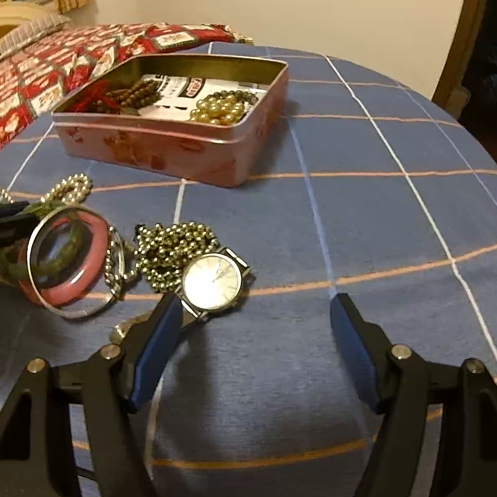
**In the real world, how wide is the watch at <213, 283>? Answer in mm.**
39

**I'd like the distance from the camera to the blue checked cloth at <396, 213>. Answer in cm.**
18.0

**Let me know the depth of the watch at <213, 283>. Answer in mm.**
137

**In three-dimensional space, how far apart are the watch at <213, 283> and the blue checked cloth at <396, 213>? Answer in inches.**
5.4

